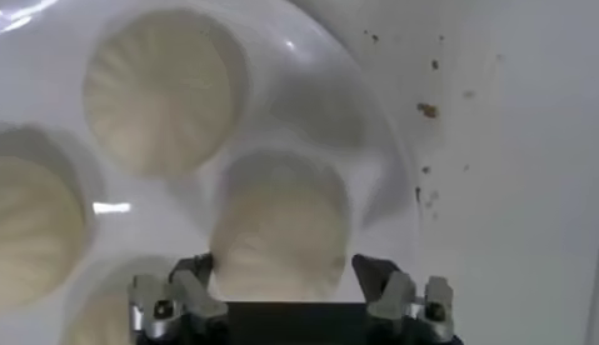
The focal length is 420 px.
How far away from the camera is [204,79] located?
216 millimetres

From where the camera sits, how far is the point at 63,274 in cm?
21.0

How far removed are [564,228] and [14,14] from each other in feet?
1.192

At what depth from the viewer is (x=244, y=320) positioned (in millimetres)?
151

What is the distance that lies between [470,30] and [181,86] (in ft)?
0.613

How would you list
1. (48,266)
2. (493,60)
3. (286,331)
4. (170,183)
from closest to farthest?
1. (286,331)
2. (48,266)
3. (170,183)
4. (493,60)

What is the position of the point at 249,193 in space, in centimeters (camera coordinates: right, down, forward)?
(-3.0, 1.2, 24.8)

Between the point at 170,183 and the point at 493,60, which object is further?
the point at 493,60

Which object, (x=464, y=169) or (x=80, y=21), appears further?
(x=464, y=169)

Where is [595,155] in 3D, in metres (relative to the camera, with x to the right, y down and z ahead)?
(0.204, -0.012, 0.302)

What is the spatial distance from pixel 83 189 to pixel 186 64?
0.296 feet

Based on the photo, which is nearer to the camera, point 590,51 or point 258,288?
point 258,288

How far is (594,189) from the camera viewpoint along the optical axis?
304 mm

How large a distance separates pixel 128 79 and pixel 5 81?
0.212 ft

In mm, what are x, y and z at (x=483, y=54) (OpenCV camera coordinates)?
(118, -76, 276)

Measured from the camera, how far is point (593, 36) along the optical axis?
0.293 meters

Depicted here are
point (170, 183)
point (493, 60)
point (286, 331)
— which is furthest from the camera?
point (493, 60)

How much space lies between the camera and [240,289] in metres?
0.228

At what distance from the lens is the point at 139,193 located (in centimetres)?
22.9

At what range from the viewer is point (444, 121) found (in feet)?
0.901

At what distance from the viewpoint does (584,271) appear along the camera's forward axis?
1.011ft

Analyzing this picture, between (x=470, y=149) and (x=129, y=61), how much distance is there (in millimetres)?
216

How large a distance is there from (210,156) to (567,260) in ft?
0.847
